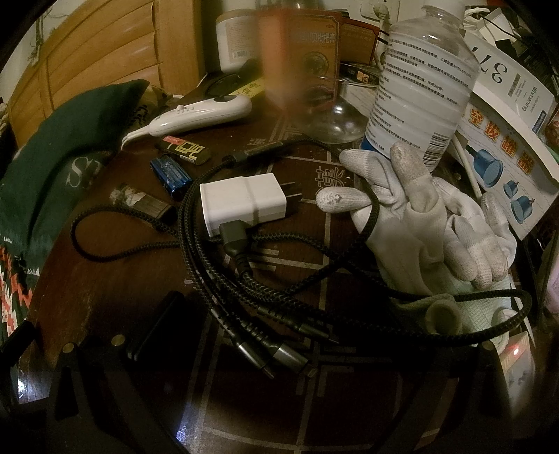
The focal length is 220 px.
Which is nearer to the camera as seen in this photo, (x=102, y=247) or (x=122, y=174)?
(x=102, y=247)

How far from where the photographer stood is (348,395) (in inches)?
3.34

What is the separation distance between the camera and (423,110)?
93mm

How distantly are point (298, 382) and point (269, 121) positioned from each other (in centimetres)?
25.6

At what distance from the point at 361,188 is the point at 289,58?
0.583 feet

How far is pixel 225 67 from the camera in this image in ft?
1.150

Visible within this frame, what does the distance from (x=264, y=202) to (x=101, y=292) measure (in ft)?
0.471

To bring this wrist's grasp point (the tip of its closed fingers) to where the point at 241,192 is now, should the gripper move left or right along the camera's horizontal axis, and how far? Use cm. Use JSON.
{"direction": "left", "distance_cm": 2.4}

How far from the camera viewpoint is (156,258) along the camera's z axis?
0.135m

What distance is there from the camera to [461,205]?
132mm

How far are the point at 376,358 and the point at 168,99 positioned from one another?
506 mm

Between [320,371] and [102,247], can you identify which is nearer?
[320,371]

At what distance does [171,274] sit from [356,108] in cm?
25.0

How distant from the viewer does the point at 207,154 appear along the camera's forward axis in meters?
0.190

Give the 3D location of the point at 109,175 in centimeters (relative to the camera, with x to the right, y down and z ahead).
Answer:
(-20.7, -7.2, 19.7)

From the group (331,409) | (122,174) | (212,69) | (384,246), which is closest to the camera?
(331,409)

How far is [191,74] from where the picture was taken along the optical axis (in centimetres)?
36.9

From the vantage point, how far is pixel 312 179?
171mm

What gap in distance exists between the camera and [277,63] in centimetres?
19.9

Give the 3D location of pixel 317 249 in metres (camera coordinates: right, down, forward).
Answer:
(0.024, 0.009, 0.131)

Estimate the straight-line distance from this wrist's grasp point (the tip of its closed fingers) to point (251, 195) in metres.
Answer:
0.063

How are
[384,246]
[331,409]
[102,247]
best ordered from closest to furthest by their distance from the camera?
[331,409] < [384,246] < [102,247]

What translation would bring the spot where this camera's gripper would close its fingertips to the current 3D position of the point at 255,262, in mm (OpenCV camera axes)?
(-15, -19, 1)

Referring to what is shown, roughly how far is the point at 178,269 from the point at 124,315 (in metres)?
0.054

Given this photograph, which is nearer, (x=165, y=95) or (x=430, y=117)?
(x=430, y=117)

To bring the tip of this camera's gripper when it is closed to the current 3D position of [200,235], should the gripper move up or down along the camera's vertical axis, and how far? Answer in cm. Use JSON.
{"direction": "up", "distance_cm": 3.6}

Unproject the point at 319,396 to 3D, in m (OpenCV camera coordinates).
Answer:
(0.021, 0.084, 0.086)
